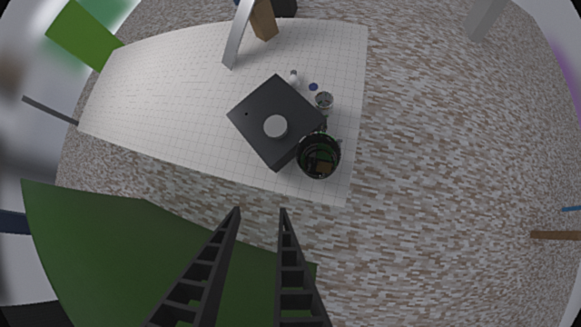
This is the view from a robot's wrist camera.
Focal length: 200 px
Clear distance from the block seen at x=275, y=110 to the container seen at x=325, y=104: 0.8 cm
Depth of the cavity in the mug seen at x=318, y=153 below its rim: 9.5 cm
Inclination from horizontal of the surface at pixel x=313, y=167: 0 deg
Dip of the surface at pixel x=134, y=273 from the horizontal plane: 90 deg
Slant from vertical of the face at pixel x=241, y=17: 44 deg
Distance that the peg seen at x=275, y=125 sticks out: 1.4 cm
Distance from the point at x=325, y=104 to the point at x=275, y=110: 12.5 cm
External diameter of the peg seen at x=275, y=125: 4.8 cm
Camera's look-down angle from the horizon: 75 deg
